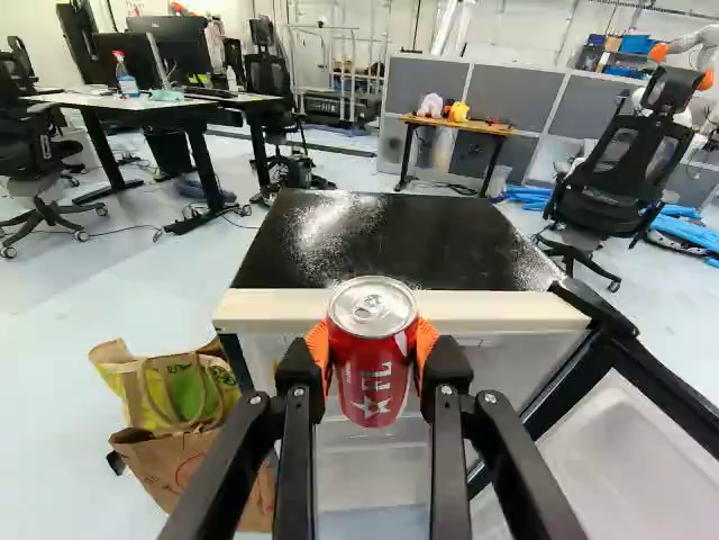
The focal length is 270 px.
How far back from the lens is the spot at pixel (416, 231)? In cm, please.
Close to 46.4 cm.
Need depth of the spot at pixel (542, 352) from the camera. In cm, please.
Close to 36.9 cm.
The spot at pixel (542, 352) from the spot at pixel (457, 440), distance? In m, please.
roughly 0.336 m
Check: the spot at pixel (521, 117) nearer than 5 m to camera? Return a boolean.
True
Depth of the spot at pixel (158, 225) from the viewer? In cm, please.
Approximately 197.0 cm.
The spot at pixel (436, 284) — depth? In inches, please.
Somewhere near 13.8 in.
